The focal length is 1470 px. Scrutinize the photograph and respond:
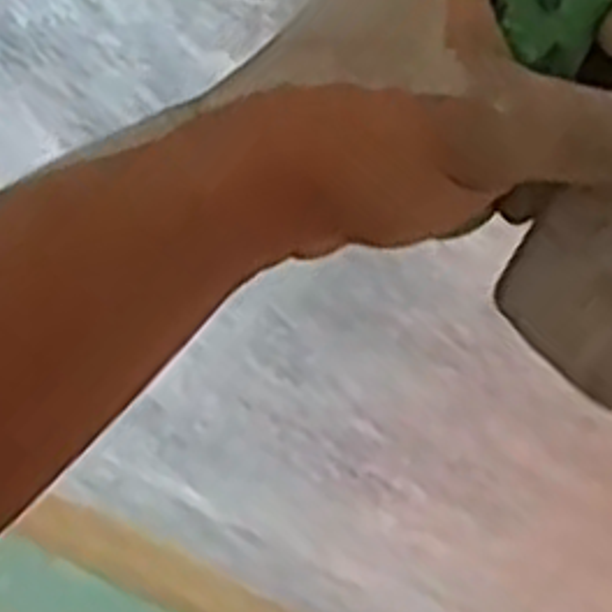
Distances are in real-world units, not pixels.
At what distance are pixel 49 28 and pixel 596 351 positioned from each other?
15.05 inches

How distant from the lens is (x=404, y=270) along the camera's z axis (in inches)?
28.11

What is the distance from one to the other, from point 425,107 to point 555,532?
0.668m

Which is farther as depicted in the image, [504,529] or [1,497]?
[504,529]

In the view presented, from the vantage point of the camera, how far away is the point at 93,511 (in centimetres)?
154.2

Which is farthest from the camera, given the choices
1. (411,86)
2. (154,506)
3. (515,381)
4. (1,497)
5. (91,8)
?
(154,506)

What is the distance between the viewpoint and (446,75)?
30.8 centimetres

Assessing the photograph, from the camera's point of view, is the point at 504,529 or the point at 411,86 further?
the point at 504,529

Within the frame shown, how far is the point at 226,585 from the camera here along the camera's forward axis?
1.526 metres

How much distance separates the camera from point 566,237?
1.121ft

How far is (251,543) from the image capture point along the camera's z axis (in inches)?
53.55

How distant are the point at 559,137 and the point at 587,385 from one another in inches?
2.77

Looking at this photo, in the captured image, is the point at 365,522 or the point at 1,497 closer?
the point at 1,497

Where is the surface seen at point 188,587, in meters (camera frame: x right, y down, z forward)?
(-0.124, 0.297, 1.597)

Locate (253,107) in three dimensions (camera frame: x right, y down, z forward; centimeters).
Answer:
(-1.2, -4.4, 32.3)

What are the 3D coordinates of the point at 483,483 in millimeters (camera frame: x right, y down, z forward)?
(108, 107, 905)

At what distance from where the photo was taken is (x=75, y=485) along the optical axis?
1.502 meters

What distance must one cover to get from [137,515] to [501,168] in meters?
1.210

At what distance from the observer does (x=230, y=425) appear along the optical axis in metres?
1.097

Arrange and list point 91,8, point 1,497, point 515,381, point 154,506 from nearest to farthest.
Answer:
point 1,497
point 91,8
point 515,381
point 154,506

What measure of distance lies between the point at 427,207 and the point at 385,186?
10 millimetres

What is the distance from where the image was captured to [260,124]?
321 mm
